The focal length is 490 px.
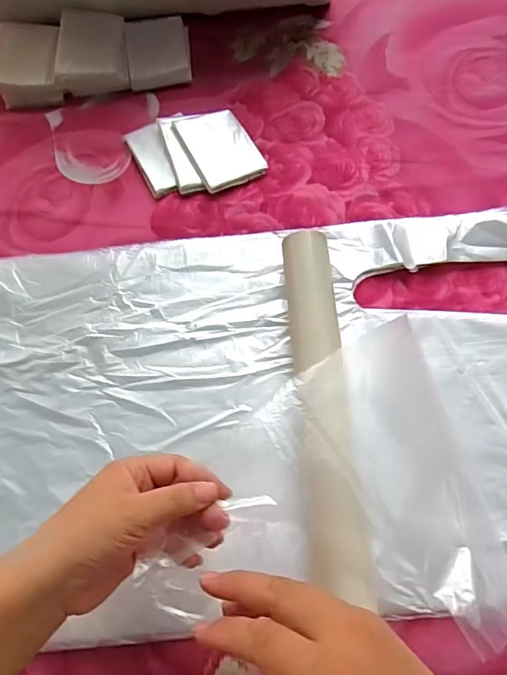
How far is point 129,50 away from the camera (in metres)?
0.512

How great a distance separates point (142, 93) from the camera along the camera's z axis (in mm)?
508

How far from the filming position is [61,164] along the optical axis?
0.485 metres

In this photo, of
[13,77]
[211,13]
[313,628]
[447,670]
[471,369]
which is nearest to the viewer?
[313,628]

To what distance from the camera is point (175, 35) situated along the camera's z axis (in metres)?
0.522

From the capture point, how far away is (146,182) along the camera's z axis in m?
0.467

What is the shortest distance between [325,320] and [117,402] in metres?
0.181

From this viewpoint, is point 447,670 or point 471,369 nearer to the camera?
point 447,670

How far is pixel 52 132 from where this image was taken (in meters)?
0.500

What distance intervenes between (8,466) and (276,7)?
54.3 centimetres

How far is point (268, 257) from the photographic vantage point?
43.8 centimetres

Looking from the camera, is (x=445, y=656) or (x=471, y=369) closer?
(x=445, y=656)

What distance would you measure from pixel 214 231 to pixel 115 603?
313 millimetres

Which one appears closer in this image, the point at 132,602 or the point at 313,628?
the point at 313,628

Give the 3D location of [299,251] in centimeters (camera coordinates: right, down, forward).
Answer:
(3.9, -7.2, 40.4)

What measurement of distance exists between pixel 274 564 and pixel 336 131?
1.314 feet

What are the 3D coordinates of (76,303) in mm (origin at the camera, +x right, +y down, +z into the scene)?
(-155, -30, 425)

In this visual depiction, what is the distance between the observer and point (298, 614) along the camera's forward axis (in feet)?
0.740

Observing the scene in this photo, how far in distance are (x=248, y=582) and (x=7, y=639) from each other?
0.128 metres

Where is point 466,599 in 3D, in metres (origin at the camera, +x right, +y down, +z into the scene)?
(0.126, 0.156, 0.289)

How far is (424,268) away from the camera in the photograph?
1.406 ft

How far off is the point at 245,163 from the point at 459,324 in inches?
9.66

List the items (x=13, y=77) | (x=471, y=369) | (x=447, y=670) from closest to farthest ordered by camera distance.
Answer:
(x=447, y=670)
(x=471, y=369)
(x=13, y=77)
